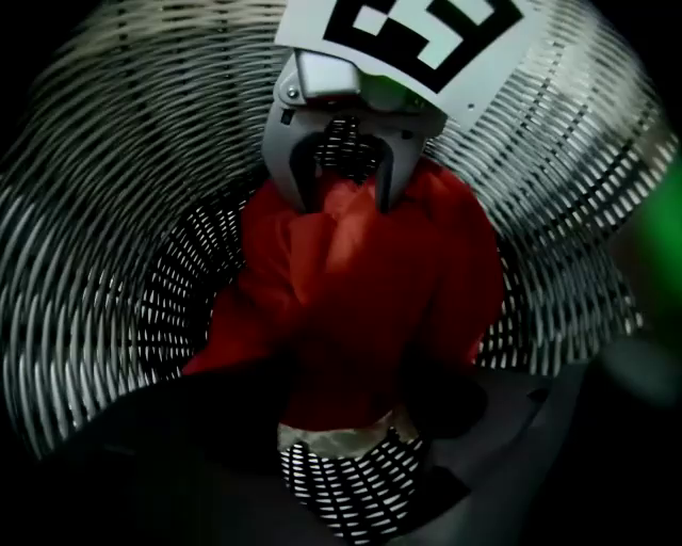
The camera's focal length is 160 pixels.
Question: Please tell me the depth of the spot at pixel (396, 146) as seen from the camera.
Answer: The spot at pixel (396, 146) sits 93 millimeters from the camera.

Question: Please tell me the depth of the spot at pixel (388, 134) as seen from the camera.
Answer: The spot at pixel (388, 134) is at a depth of 87 millimeters.

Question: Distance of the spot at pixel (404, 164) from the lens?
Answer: Looking through the camera, the spot at pixel (404, 164) is about 100 millimeters away.

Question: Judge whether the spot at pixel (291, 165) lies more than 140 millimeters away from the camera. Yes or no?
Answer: No.

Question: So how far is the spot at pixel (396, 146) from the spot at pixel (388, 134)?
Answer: As the crow flies, the spot at pixel (396, 146) to the spot at pixel (388, 134) is 10 millimeters.

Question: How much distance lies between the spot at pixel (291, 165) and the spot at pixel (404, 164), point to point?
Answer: Measured point to point, the spot at pixel (291, 165) and the spot at pixel (404, 164) are 81 millimeters apart.

